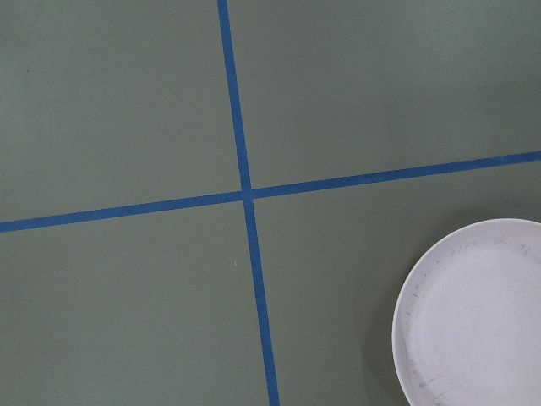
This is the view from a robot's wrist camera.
The camera is separated from the pink plate near x=478, y=313 by 39 cm.
The spot at pixel x=9, y=375 lies at roughly 38 cm from the camera.
From the viewpoint of this photo, the spot at pixel x=208, y=267 is 39 cm away.
The straight-line distance between the spot at pixel x=98, y=143 and the pink plate near x=478, y=313 is 42 cm.
The spot at pixel x=220, y=368 is at a depth of 38 cm.
The distance between the lens and the spot at pixel x=444, y=292 is 39 cm.
